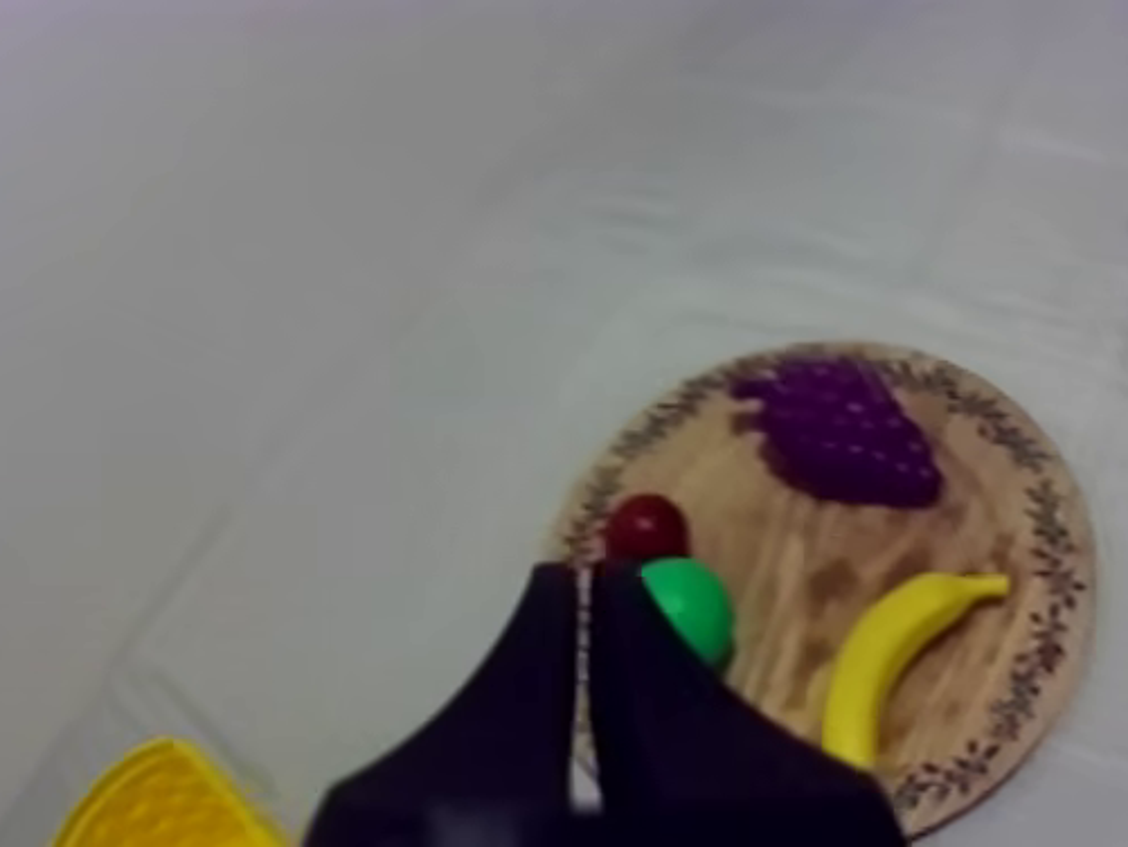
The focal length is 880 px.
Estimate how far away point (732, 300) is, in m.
0.649
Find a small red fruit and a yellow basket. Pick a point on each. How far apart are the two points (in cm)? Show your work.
Small red fruit: pixel (645, 532), depth ≈ 50.3 cm
Yellow basket: pixel (163, 800), depth ≈ 44.0 cm
Offset across the image ≈ 32.5 cm
Depth offset = 50.3 − 44.0 = 6.3 cm
Total distance = √(offset across the image² + depth offset²) = √(32.5² + 6.3²) = 33.1 cm
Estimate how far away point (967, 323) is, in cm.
54.9
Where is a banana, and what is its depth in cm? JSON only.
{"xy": [928, 600], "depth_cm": 42.3}
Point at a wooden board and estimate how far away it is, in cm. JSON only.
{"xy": [809, 557], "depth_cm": 49.9}
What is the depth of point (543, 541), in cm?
57.8
